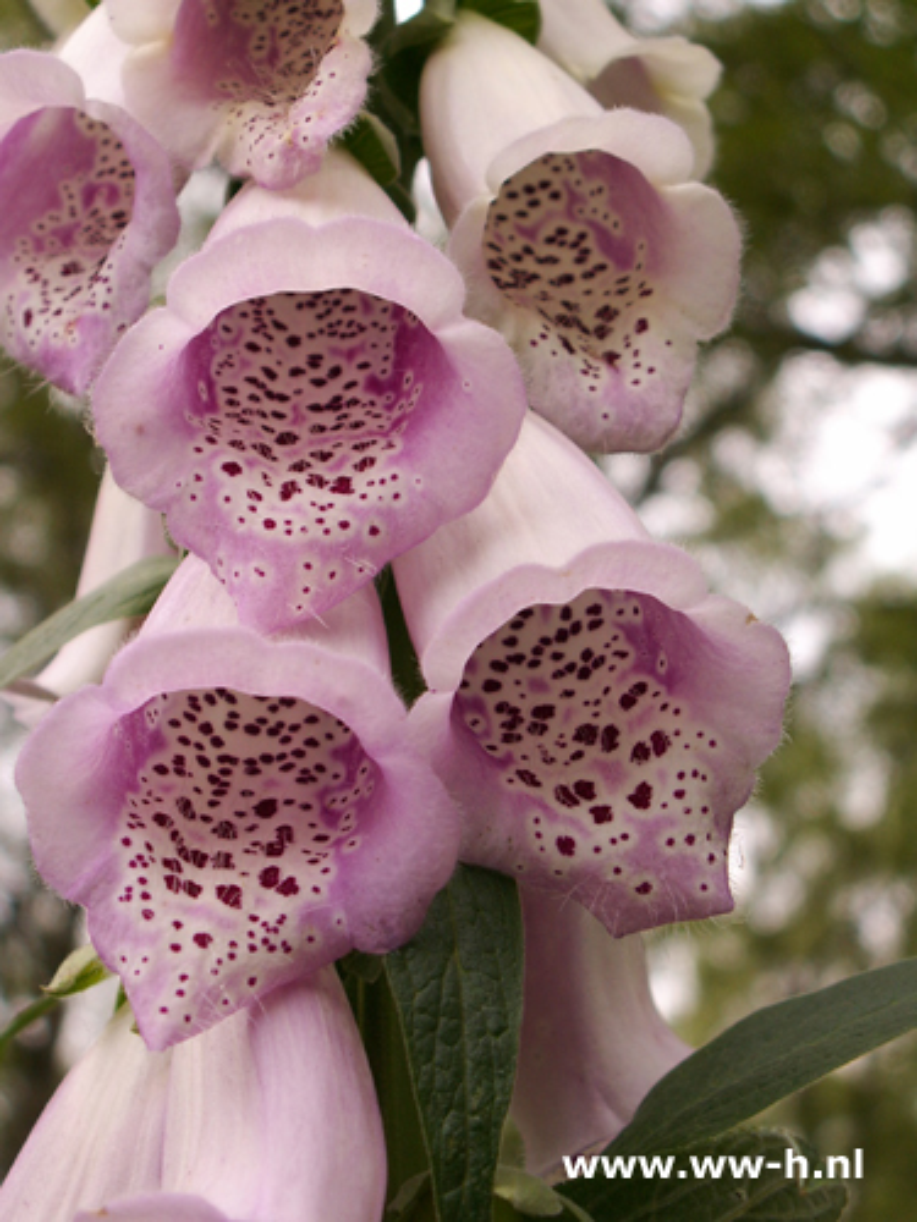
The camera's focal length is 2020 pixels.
The flower tube @ column 590, row 692 is roughly 27 mm across.
